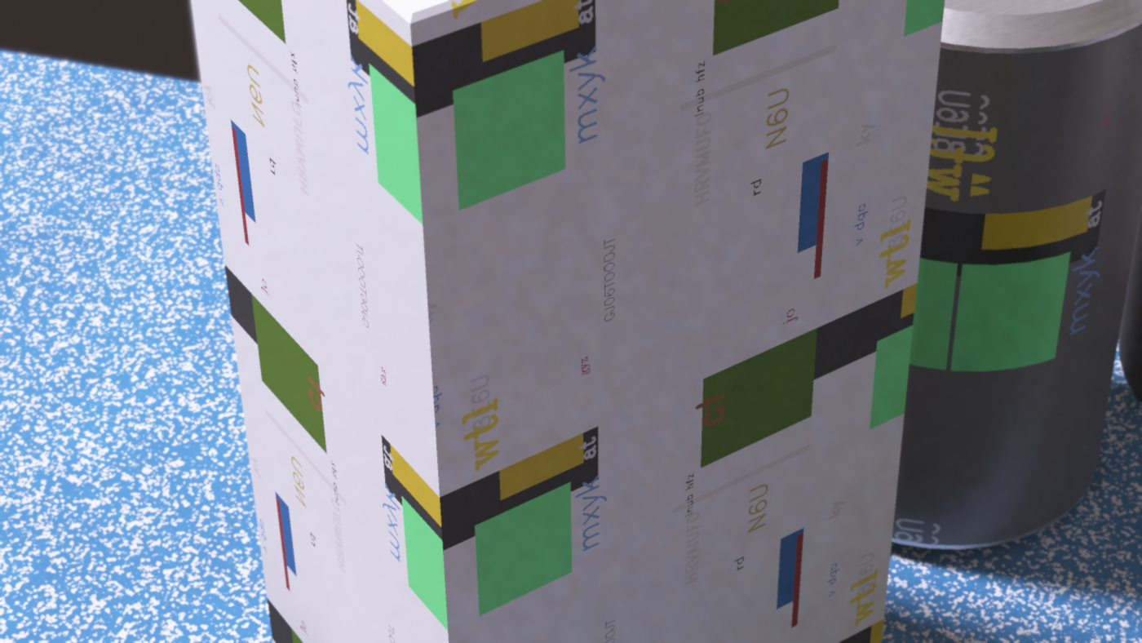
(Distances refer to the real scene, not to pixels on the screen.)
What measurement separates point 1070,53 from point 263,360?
0.142 m

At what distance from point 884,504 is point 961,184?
0.059 meters

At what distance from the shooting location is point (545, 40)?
0.299 m

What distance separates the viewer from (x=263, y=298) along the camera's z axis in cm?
36.6

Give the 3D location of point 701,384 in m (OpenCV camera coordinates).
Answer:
(0.019, 0.009, 0.352)

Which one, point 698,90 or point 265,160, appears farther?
point 265,160

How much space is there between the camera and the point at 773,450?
371mm

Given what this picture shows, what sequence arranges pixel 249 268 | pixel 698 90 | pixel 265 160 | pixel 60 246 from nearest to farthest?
pixel 698 90 < pixel 265 160 < pixel 249 268 < pixel 60 246

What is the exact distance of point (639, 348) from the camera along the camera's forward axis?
34.0 centimetres

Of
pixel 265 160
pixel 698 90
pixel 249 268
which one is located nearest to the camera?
pixel 698 90

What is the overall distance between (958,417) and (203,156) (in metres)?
0.218

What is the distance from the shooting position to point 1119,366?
0.517 m

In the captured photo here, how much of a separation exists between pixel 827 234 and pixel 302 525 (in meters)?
0.100

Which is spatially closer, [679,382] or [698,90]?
[698,90]

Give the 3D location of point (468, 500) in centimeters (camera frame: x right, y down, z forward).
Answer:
(-1.4, 2.5, 33.7)

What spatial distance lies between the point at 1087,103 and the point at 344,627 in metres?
0.152

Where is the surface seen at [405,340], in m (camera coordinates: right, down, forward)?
(-0.022, 0.003, 0.323)

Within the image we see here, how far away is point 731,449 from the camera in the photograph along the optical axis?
365 mm

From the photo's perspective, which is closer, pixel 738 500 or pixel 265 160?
pixel 265 160

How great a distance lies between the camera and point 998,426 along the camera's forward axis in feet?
1.473

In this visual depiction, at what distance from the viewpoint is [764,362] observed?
35.8cm

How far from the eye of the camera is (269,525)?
0.404 m
